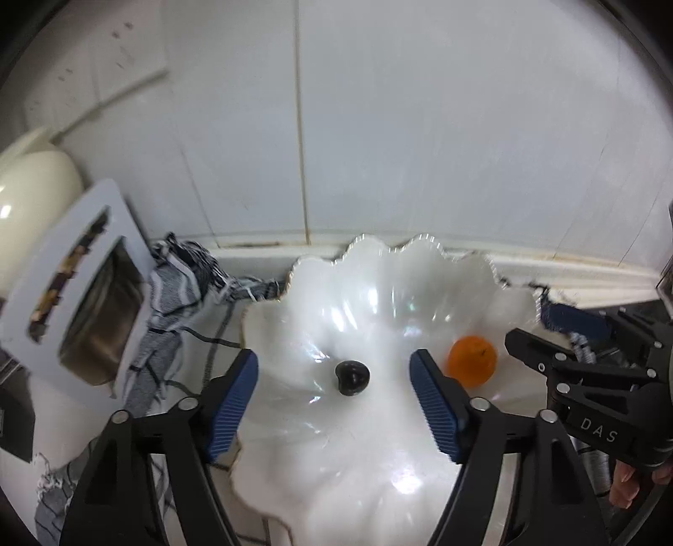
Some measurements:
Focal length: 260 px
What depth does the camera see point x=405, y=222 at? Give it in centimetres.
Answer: Point x=405, y=222 sits about 24.9 centimetres away.
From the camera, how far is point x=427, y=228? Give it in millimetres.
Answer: Estimated at 252 millimetres.
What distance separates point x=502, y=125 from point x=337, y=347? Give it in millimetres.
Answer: I'd say 250 millimetres.
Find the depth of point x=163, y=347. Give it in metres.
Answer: The depth is 0.207 metres.
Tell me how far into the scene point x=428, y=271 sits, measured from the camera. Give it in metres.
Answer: 0.243 metres or so.
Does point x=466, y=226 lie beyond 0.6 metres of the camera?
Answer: no
